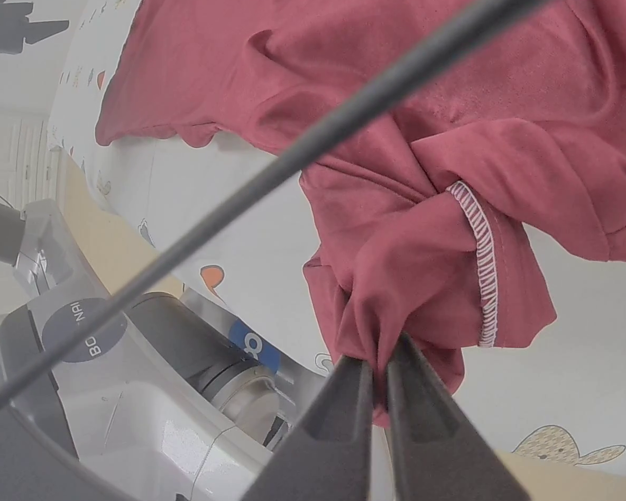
**Question:** Which is the far one, the spot at (247, 417) or the spot at (256, 325)?
**Answer:** the spot at (247, 417)

**Question:** Please tell me the depth of the spot at (164, 73) as seen from the camera. (Unit: cm) Roughly is fine. Spell it out.
**Answer:** twenty-four centimetres

**Question:** camera to the spot at (312, 114) distance pls
(Unit: cm) Roughly is fine. Spell it out.
**Answer:** eleven centimetres

**Question:** Checking: how far is the spot at (526, 424) from my camera right now in cm? Roughly is fine. Spell it out.
**Answer:** thirteen centimetres

**Question:** The spot at (256, 409) or the spot at (310, 358), which one's closer?
**Answer:** the spot at (310, 358)

**Question:** Measure the straight-line distance from the spot at (526, 424) to the spot at (256, 325). (Unit: cm) Roughly is fine. Spell it out.
**Answer:** twenty centimetres

